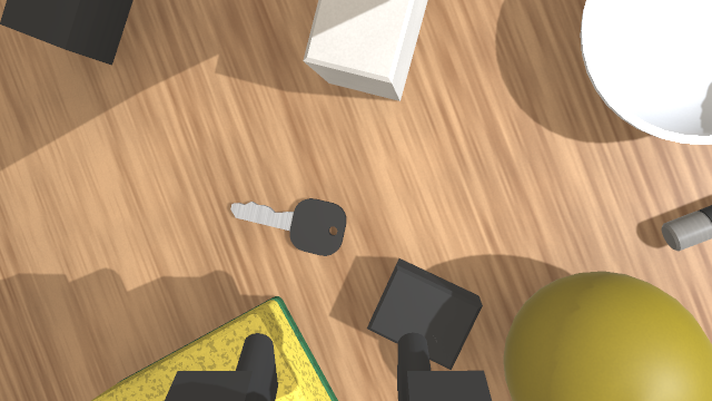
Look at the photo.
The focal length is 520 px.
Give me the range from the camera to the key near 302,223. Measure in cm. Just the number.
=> 22.5
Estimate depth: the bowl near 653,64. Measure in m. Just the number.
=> 0.200
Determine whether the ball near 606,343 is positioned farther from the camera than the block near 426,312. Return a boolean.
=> false
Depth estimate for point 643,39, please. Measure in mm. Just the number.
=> 200
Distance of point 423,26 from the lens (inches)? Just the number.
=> 8.5
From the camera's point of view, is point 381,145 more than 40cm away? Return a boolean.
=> false
